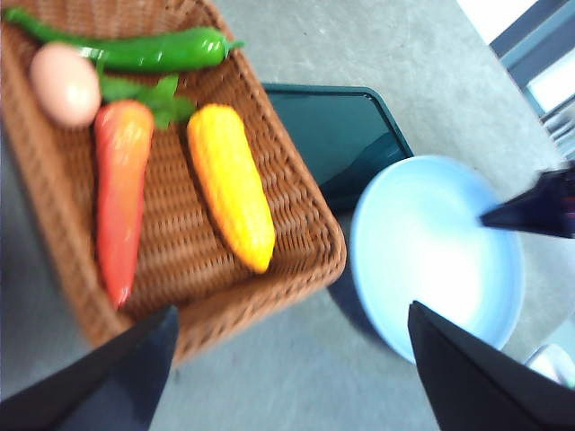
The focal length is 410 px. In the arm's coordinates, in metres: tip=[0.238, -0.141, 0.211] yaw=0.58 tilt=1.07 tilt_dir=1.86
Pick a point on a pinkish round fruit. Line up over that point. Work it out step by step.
Pinkish round fruit: at (66, 83)
Where the gripper would land: (153, 424)
Error right in the image ≈ -0.115 m
Error up in the image ≈ 0.194 m
Image right, in the arm's axes = (cos(yaw), sin(yaw)) = (cos(0.58), sin(0.58)) = (0.836, 0.548)
Image up, in the arm's axes = (-sin(yaw), cos(yaw)) = (-0.548, 0.836)
Move = error right × image right + error up × image up = -0.115 × (0.836, 0.548) + 0.194 × (-0.548, 0.836) = (-0.202, 0.099) m
Target = tip + move = (0.238, -0.141) + (-0.202, 0.099) = (0.036, -0.042) m
Distance to move = √((-0.202)² + 0.099²) = 0.225 m
Already lined up (within 0.02 m)? 0.225 ≥ 0.02, so no
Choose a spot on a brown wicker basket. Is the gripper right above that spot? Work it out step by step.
Brown wicker basket: at (301, 211)
Where the gripper would land: (153, 424)
Error right in the image ≈ 0.076 m
Error up in the image ≈ 0.157 m
Image right, in the arm's axes = (cos(yaw), sin(yaw)) = (cos(0.58), sin(0.58)) = (0.836, 0.548)
Image up, in the arm's axes = (-sin(yaw), cos(yaw)) = (-0.548, 0.836)
Move = error right × image right + error up × image up = 0.076 × (0.836, 0.548) + 0.157 × (-0.548, 0.836) = (-0.023, 0.173) m
Target = tip + move = (0.238, -0.141) + (-0.023, 0.173) = (0.215, 0.032) m
Distance to move = √((-0.023)² + 0.173²) = 0.175 m
Lined up (within 0.02 m)? 0.175 ≥ 0.02, so no
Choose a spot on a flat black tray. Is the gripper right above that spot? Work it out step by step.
Flat black tray: at (332, 135)
Where the gripper would land: (153, 424)
Error right in the image ≈ 0.143 m
Error up in the image ≈ 0.324 m
Image right, in the arm's axes = (cos(yaw), sin(yaw)) = (cos(0.58), sin(0.58)) = (0.836, 0.548)
Image up, in the arm's axes = (-sin(yaw), cos(yaw)) = (-0.548, 0.836)
Move = error right × image right + error up × image up = 0.143 × (0.836, 0.548) + 0.324 × (-0.548, 0.836) = (-0.058, 0.349) m
Target = tip + move = (0.238, -0.141) + (-0.058, 0.349) = (0.180, 0.208) m
Distance to move = √((-0.058)² + 0.349²) = 0.354 m
Lined up (within 0.02 m)? 0.354 ≥ 0.02, so no
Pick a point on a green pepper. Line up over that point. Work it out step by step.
Green pepper: at (154, 53)
Where the gripper would land: (153, 424)
Error right in the image ≈ -0.068 m
Error up in the image ≈ 0.266 m
Image right, in the arm's axes = (cos(yaw), sin(yaw)) = (cos(0.58), sin(0.58)) = (0.836, 0.548)
Image up, in the arm's axes = (-sin(yaw), cos(yaw)) = (-0.548, 0.836)
Move = error right × image right + error up × image up = -0.068 × (0.836, 0.548) + 0.266 × (-0.548, 0.836) = (-0.203, 0.185) m
Target = tip + move = (0.238, -0.141) + (-0.203, 0.185) = (0.035, 0.044) m
Distance to move = √((-0.203)² + 0.185²) = 0.275 m
Already lined up (within 0.02 m)? 0.275 ≥ 0.02, so no
